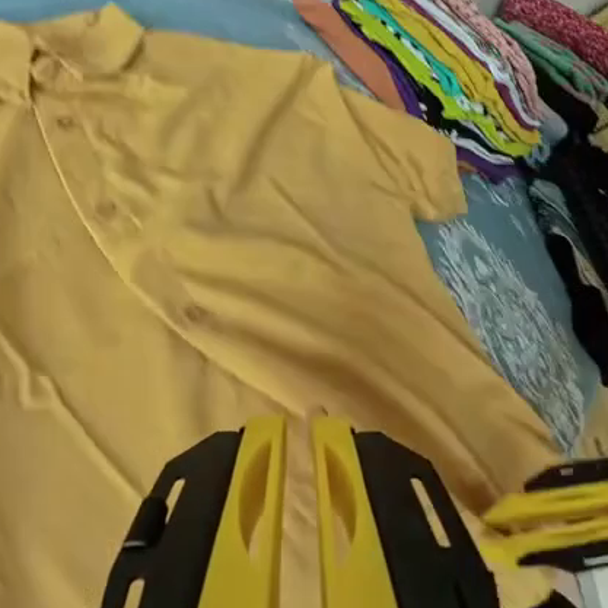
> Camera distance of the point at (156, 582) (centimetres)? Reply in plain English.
The z-distance from the camera to the point at (156, 582) is 6.2 centimetres.
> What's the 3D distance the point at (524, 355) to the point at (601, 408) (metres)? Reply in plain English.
The estimated distance from the point at (601, 408) to the point at (524, 355) is 1.591 metres.
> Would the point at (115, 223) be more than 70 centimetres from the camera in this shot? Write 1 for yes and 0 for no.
0
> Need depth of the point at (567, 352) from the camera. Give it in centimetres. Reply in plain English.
The camera sees the point at (567, 352) at a depth of 88.8 centimetres.
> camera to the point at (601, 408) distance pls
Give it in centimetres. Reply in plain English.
The distance between the lens and the point at (601, 408) is 176.0 centimetres.
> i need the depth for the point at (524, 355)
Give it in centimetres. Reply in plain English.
The range from the camera to the point at (524, 355) is 70.8 centimetres.
